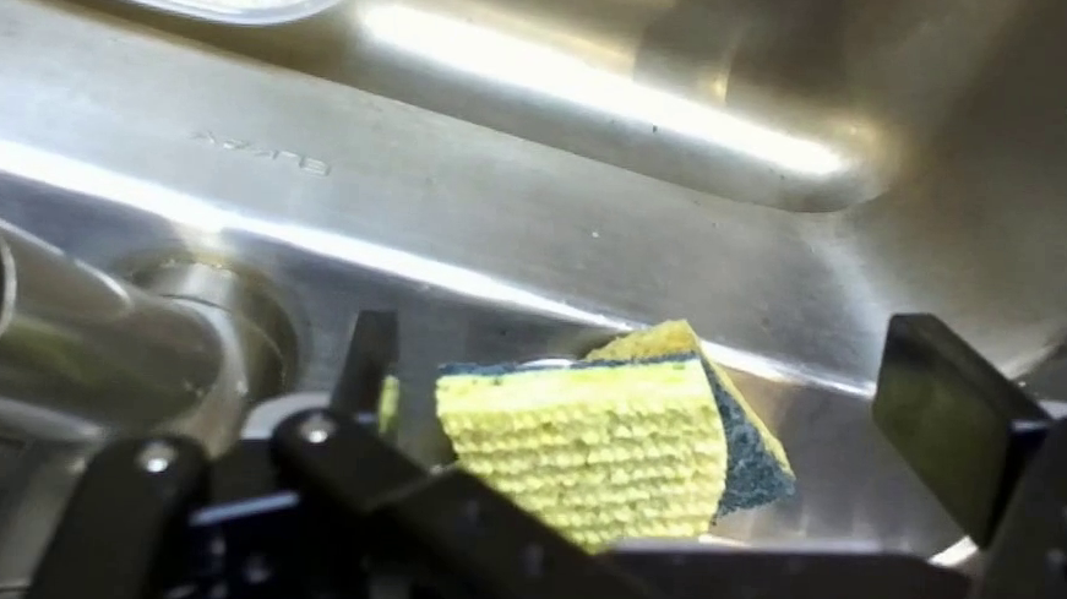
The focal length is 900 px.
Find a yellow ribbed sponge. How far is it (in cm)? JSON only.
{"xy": [593, 437], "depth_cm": 22.1}
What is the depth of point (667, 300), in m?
0.268
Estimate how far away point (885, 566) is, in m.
0.094
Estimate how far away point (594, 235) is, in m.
0.284
